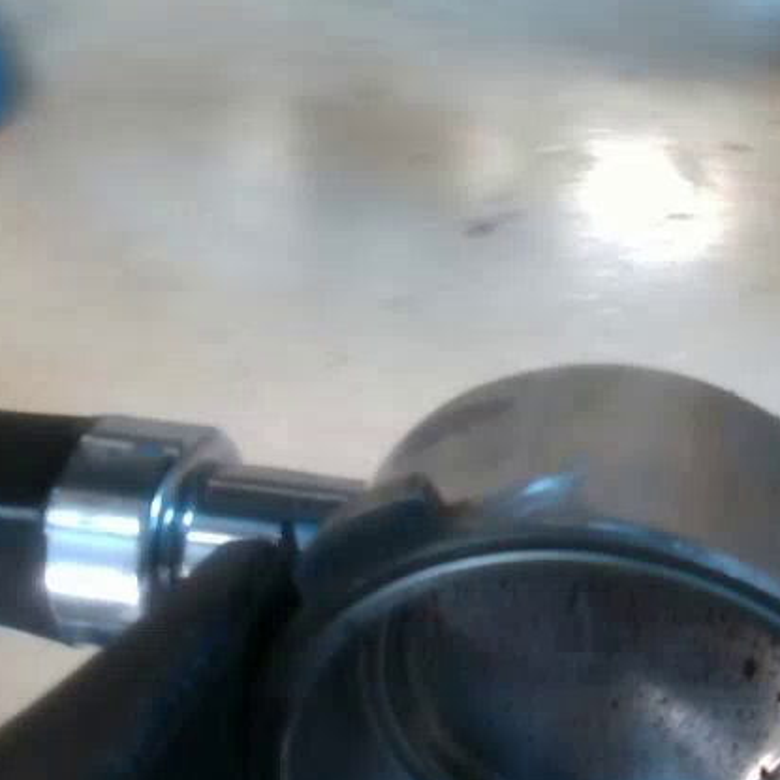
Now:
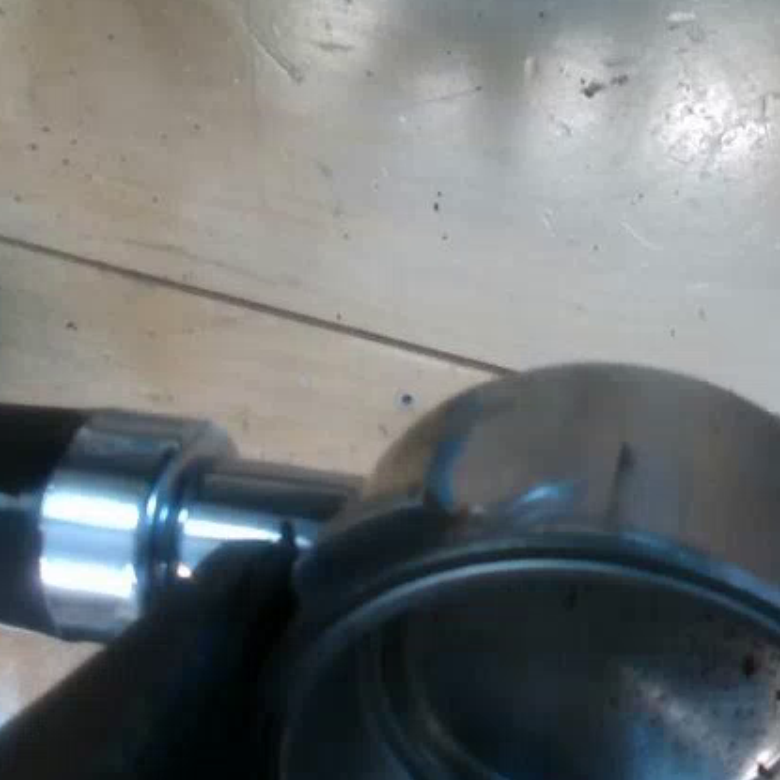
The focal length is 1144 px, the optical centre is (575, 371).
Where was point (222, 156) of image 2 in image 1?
[107, 336]
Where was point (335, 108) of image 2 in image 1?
[218, 274]
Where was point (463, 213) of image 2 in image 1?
[366, 370]
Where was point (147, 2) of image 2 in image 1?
[11, 186]
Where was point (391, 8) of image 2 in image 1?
[263, 166]
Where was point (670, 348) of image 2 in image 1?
hidden
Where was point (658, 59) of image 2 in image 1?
[547, 191]
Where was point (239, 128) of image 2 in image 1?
[121, 305]
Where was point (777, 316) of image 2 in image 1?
hidden
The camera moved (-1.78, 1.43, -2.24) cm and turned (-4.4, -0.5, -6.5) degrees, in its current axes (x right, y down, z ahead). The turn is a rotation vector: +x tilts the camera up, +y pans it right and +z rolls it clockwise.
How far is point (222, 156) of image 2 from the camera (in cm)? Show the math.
Match in image 1: (107, 336)
Lens distortion: small
Without the rotation = (107, 336) rotated by (4.4, 0.5, 6.5) degrees = (127, 196)
Parallax in x = 127 - 222 = -95 px
Pixels from centre = 127 - 575 = -448 px
Depth = (focal length · move right - pixels from centre · move ahead) / parallax = (1144 · (-1.78) - (-448) · (-2.24)) / (-95) = (-2036.32 - 1003.52) / (-95) = -3039.84 / (-95) = 32.0 cm
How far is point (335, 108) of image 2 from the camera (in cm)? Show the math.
Match in image 1: (218, 274)
Lens distortion: small
Without the rotation = (218, 274) rotated by (4.4, 0.5, 6.5) degrees = (243, 146)
Parallax in x = 243 - 335 = -92 px
Pixels from centre = 243 - 575 = -332 px
Depth = (focal length · move right - pixels from centre · move ahead) / parallax = (1144 · (-1.78) - (-332) · (-2.24)) / (-92) = (-2036.32 - 743.68) / (-92) = -2780 / (-92) = 30.2 cm
